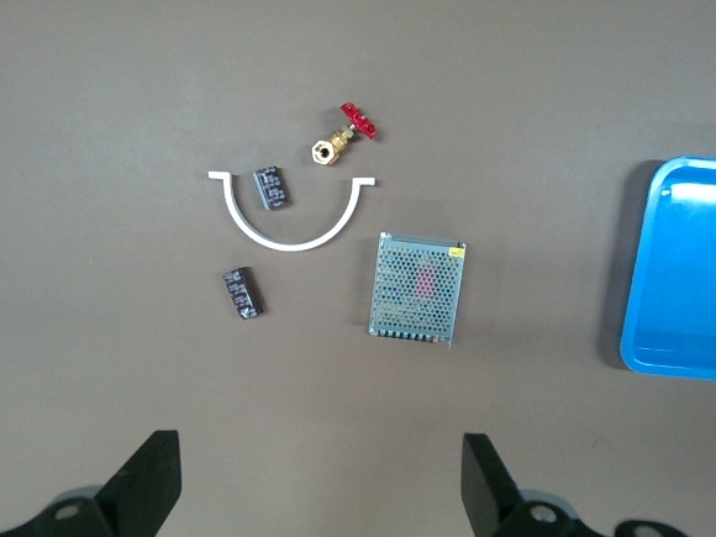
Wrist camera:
Question: Compute the depth of pixel [548, 346] in camera coordinates. Answer in cm. Answer in JSON.
Answer: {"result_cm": 61.8}

Question: From this vantage point, how far off is pixel [390, 375] in cm? Answer in JSON.
Answer: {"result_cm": 62.5}

Question: Estimate the camera's range to pixel [296, 504]. Answer in cm. Answer in JSON.
Answer: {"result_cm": 65.2}

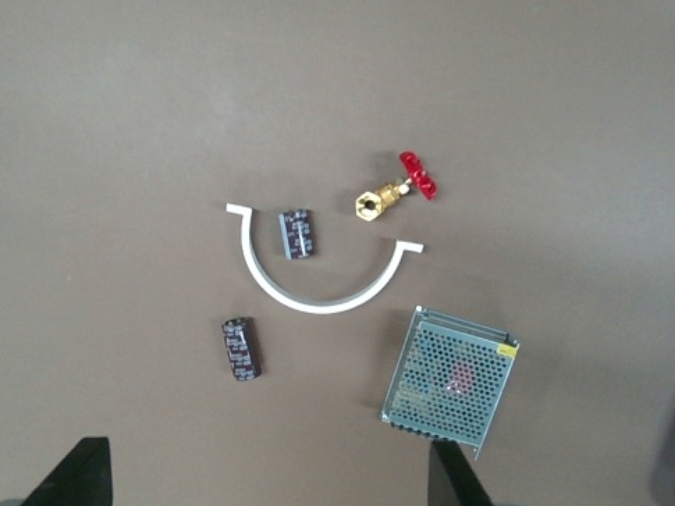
Question: Compute the depth of pixel [17, 355] in camera coordinates. Answer in cm. Answer in JSON.
Answer: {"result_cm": 57.8}

Question: From this vantage point, how far off is pixel [451, 299] in cm? Answer in JSON.
Answer: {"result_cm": 56.3}

Question: Estimate the camera's range to pixel [535, 242]. Answer in cm. Answer in JSON.
Answer: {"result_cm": 55.3}

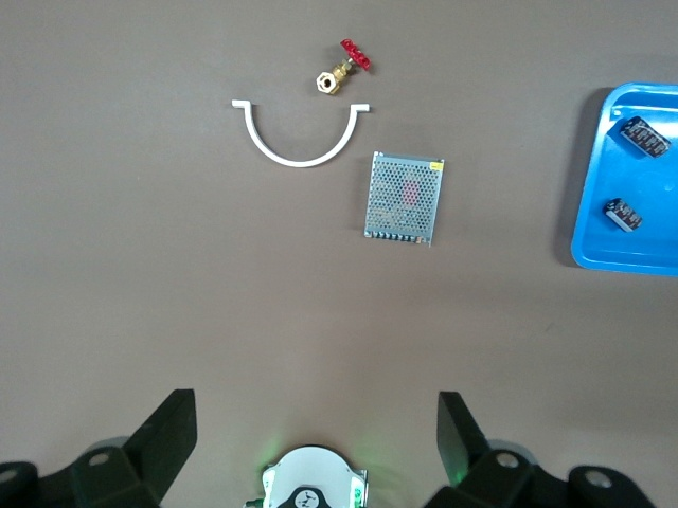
Question: Compute the depth of pixel [377, 438] in camera coordinates. Answer in cm. Answer in JSON.
Answer: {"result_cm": 74.0}

Question: From this vantage point, how far off is pixel [229, 351] in cm? Answer in JSON.
Answer: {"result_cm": 71.2}

Question: Estimate the camera's range to pixel [367, 484]. Answer in cm. Answer in JSON.
Answer: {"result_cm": 76.4}

